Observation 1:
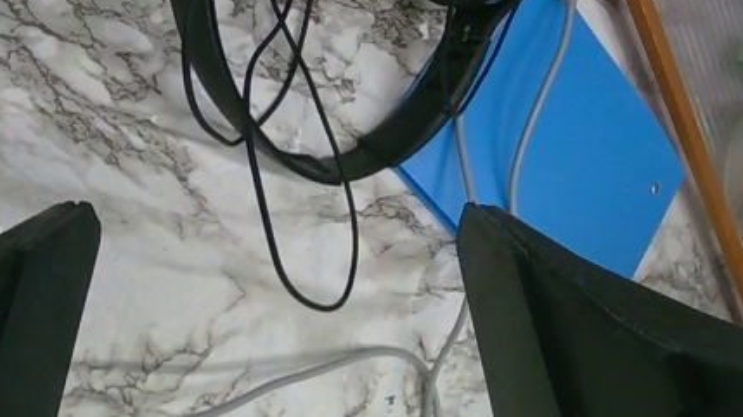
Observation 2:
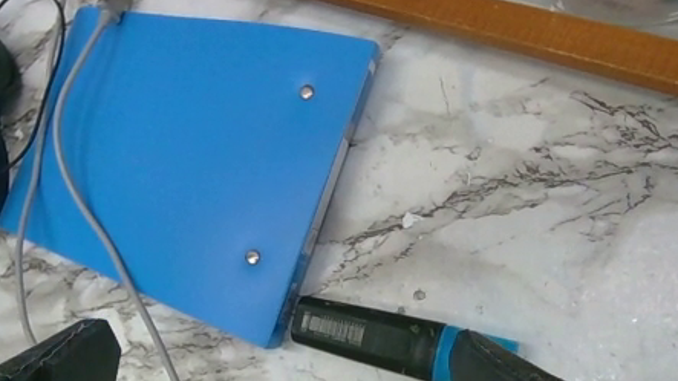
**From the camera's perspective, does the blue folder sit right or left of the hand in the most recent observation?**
left

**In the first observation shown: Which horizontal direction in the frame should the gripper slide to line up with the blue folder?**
right

